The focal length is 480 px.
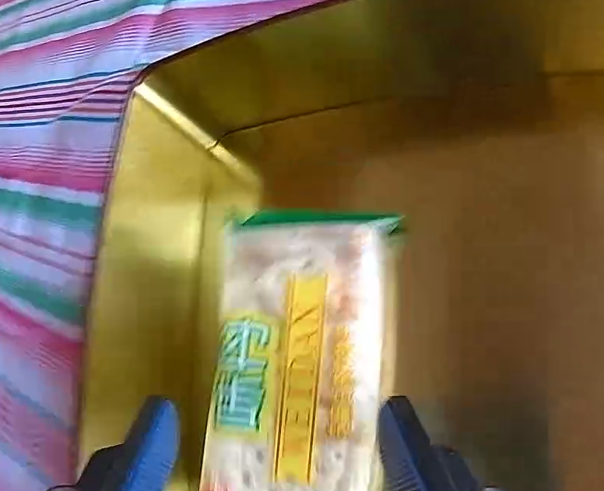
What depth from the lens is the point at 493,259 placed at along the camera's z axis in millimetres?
124

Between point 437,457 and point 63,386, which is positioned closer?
point 437,457

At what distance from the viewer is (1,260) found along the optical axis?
0.723ft

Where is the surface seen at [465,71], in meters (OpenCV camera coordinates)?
(0.051, -0.054, 0.136)

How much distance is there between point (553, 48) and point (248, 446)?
143 millimetres

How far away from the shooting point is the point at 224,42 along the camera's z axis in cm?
12.9

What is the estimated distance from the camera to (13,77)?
0.916 feet

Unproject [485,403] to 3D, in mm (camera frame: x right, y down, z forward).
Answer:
(49, 41, 115)

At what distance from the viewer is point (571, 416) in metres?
0.105

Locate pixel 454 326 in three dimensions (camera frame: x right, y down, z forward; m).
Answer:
(0.041, 0.021, 0.124)

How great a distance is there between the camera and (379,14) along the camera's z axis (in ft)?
0.392

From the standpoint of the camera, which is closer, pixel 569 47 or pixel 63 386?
pixel 569 47

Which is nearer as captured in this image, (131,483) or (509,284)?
(131,483)

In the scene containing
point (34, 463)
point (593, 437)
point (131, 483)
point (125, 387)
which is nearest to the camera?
point (131, 483)

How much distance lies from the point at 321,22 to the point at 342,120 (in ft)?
0.127

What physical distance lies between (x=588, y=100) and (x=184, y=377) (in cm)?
15.4

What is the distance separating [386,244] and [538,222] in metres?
0.044

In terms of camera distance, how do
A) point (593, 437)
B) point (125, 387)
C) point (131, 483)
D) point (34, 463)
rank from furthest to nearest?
point (34, 463) > point (125, 387) > point (593, 437) > point (131, 483)

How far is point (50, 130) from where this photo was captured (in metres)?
0.234

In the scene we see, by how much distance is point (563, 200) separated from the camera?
0.121 meters

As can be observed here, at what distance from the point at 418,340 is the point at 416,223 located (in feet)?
0.110

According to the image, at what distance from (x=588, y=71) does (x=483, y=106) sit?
1.54 inches

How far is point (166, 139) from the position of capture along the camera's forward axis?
14.8 centimetres
